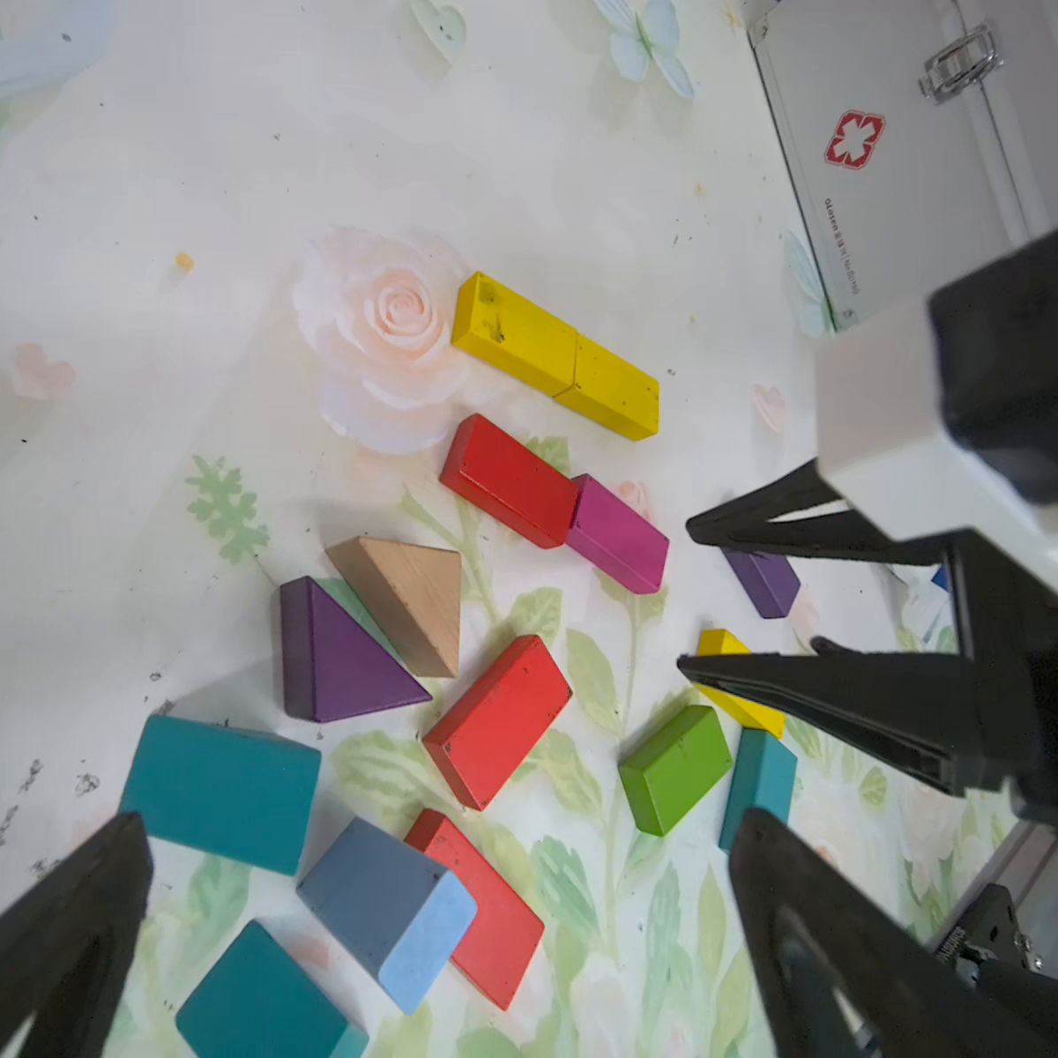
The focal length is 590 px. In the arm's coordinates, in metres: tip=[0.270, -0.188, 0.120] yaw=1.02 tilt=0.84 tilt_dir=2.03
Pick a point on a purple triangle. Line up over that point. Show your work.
Purple triangle: pixel (331, 664)
Spot straight below the gripper: (299, 767)
Gap right in the picture: about 0.012 m
Gap up in the picture: about 0.025 m
Picture right, in the arm's axes = (cos(yaw), sin(yaw)) = (cos(1.02), sin(1.02)) = (0.523, 0.852)
Picture up, in the arm's axes = (-sin(yaw), cos(yaw)) = (-0.852, 0.523)
Move = gap right * picture right + gap up * picture up = 0.012 * (0.523, 0.852) + 0.025 * (-0.852, 0.523) = (-0.015, 0.023) m
New position = tip + move = (0.270, -0.188) + (-0.015, 0.023) = (0.255, -0.165) m
Length of the move = sqrt((-0.015)^2 + 0.023^2) = 0.027 m
Lined up before the move (within 0.02 m)? 0.027 >= 0.02, so no
